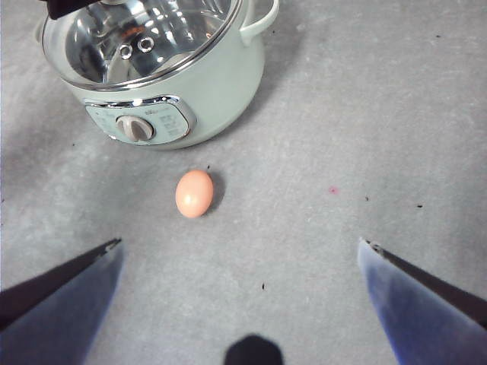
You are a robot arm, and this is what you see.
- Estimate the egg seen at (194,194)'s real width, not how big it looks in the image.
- 4.4 cm
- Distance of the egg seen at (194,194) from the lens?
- 38.5 cm
